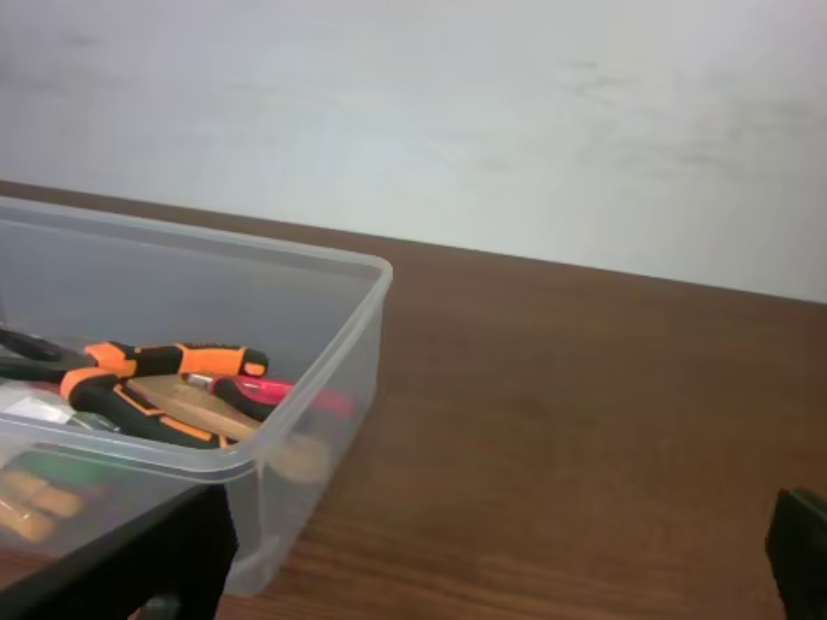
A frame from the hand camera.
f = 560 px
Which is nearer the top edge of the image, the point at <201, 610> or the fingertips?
The fingertips are closer to the top edge than the point at <201, 610>.

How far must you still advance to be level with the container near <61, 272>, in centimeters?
Approx. 29.1cm.

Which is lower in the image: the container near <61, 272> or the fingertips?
In the image, the fingertips appear lower than the container near <61, 272>.

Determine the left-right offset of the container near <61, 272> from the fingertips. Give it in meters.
Probably 0.308m to the left.

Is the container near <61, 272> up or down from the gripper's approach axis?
It's down.

